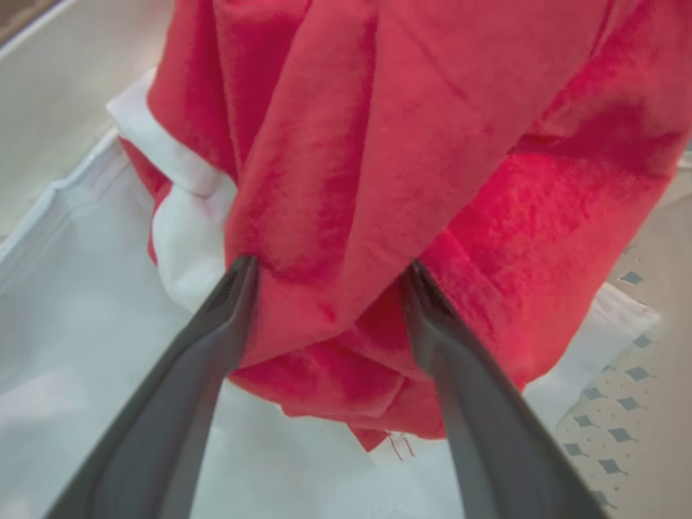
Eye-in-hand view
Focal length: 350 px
| pixel column 15, row 223 depth estimate (meters) | 0.09 |
| sensor-to-pixel column 83, row 153 distance (meters) | 0.09 |
| distance between pixel column 519, row 236 and pixel column 527, row 265 (meters) | 0.01 |
| Distance (pixel column 141, row 249, pixel column 83, row 153) (meters) | 0.04 |
| range to pixel column 480, row 242 (meters) | 0.11 |
